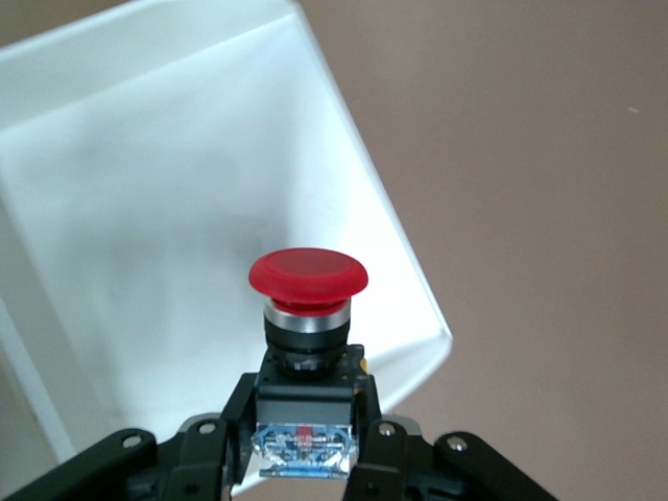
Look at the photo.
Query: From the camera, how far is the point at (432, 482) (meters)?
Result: Roughly 0.104 m from the viewpoint.
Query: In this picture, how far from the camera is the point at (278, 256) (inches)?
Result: 5.8 in from the camera.
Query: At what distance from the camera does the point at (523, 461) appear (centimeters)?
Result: About 38.6 cm from the camera.
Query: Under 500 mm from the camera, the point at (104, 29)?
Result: Yes
